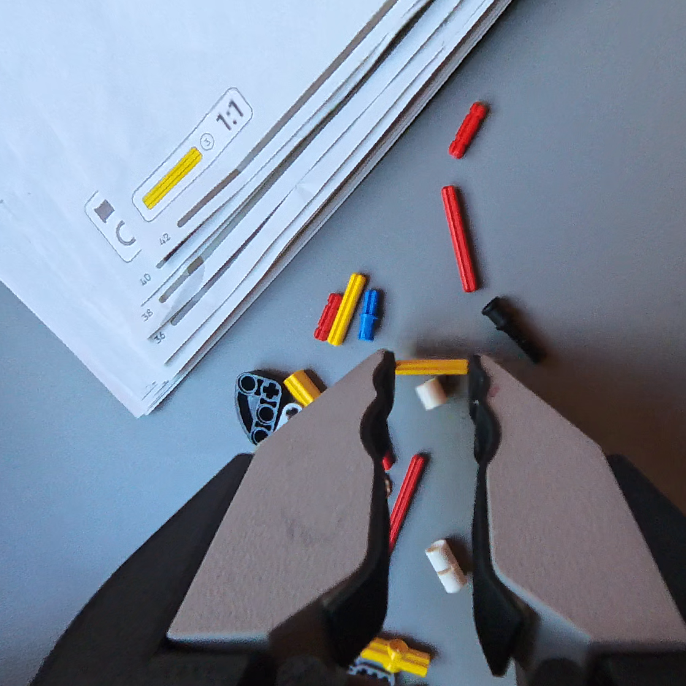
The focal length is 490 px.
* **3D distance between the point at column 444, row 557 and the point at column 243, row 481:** 93 mm
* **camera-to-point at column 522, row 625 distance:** 61 mm
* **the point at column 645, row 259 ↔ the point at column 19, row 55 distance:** 198 mm
